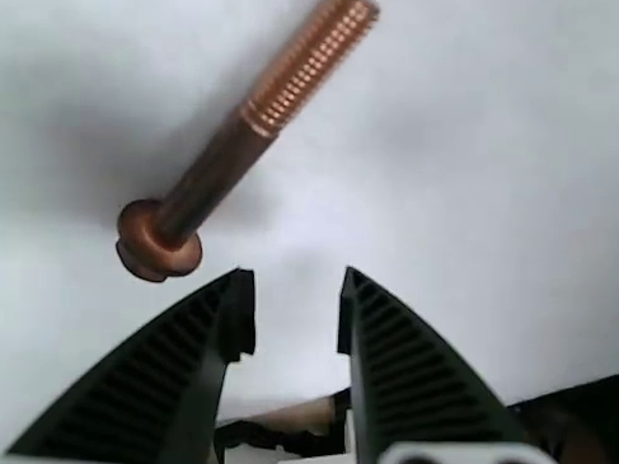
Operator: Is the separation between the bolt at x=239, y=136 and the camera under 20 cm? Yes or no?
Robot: yes
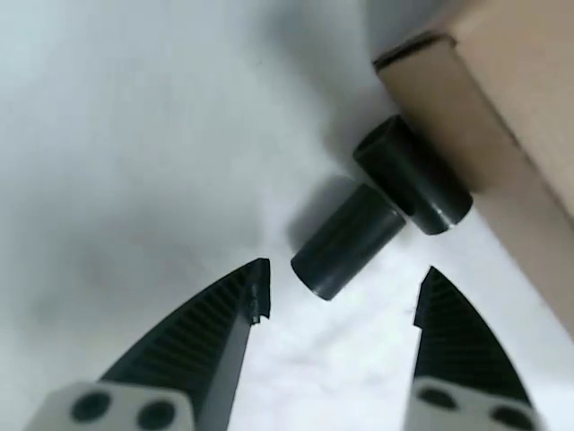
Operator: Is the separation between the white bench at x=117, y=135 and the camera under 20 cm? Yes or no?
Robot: yes
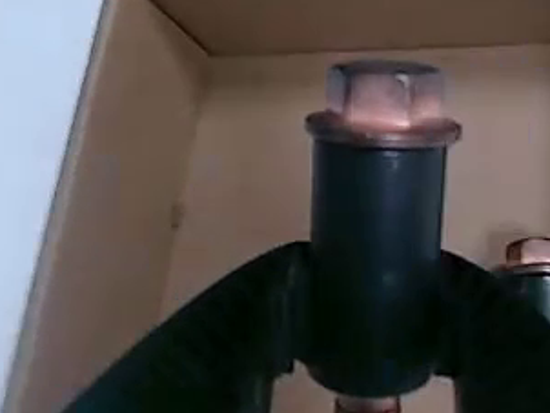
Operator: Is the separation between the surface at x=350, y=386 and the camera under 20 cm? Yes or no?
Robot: yes
